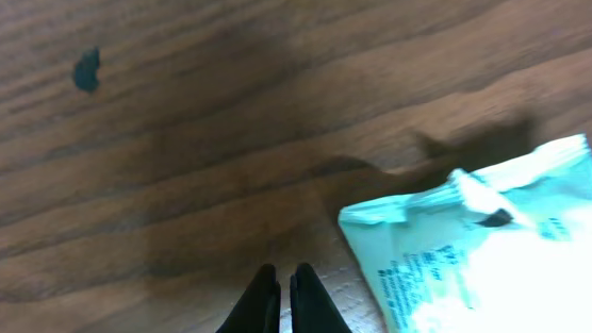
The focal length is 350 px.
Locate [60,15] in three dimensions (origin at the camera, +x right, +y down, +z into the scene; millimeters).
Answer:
(-88, -56, 123)

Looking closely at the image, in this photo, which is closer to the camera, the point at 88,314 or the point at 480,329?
the point at 480,329

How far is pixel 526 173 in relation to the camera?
0.11 metres

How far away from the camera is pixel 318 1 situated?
0.13 metres

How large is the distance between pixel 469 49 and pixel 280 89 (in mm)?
73

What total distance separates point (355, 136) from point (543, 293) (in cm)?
7.3

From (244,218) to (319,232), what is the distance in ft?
0.09

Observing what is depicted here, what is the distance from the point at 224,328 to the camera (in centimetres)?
6.1

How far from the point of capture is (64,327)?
0.12 metres

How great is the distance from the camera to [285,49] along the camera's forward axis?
0.419 ft

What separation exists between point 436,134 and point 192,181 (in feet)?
0.30

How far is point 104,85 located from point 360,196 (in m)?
0.10

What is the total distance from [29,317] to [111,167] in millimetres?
59

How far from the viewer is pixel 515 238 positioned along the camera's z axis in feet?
0.32

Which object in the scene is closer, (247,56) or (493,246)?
(493,246)

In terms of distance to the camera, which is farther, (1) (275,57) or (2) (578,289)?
(1) (275,57)

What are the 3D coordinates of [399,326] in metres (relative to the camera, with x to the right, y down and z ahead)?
(0.029, 0.045, 0.099)

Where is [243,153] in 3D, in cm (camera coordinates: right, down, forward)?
(-1.9, -0.5, 12.5)

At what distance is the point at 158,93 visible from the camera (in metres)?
0.12

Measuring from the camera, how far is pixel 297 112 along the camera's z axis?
12.7 centimetres

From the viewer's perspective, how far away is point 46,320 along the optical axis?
11.8cm
